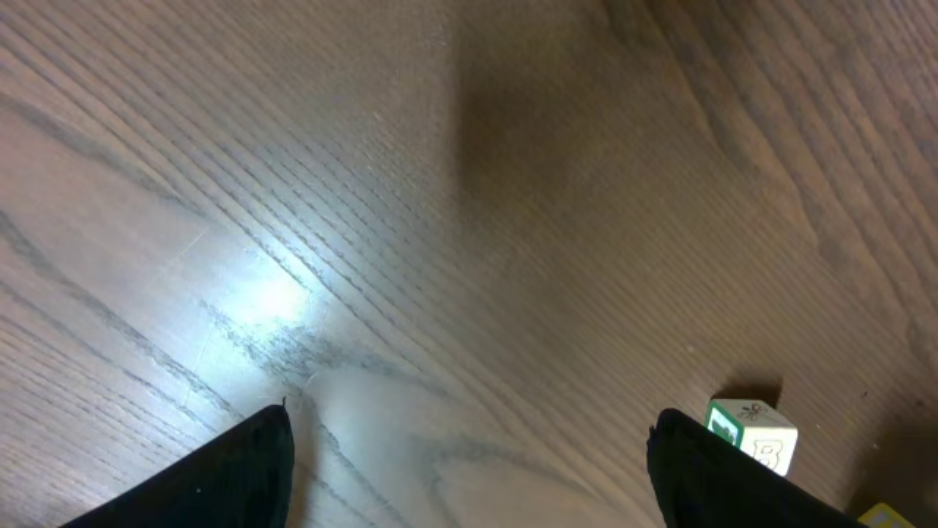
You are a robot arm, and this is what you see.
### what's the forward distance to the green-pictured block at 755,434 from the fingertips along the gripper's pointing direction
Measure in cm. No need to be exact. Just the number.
10

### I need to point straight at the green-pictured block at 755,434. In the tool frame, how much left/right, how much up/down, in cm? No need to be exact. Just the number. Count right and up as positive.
(+14, -11)

